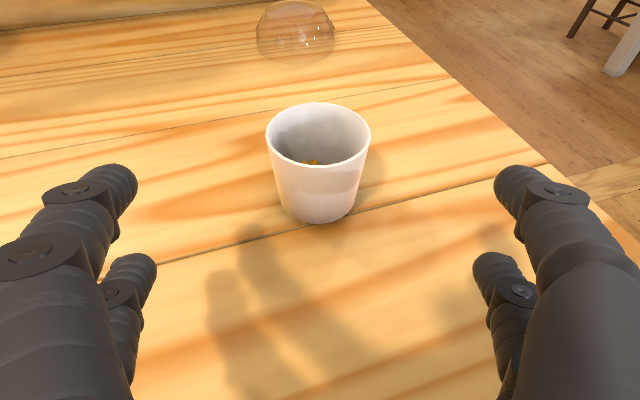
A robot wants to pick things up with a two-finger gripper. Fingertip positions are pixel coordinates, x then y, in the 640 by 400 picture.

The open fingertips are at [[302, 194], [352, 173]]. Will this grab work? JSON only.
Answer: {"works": false, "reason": "too_narrow"}

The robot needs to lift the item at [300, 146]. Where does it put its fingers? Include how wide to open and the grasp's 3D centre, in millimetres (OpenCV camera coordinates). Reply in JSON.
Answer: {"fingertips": [[253, 169], [381, 171]], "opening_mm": 81, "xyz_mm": [-2, -18, 227]}

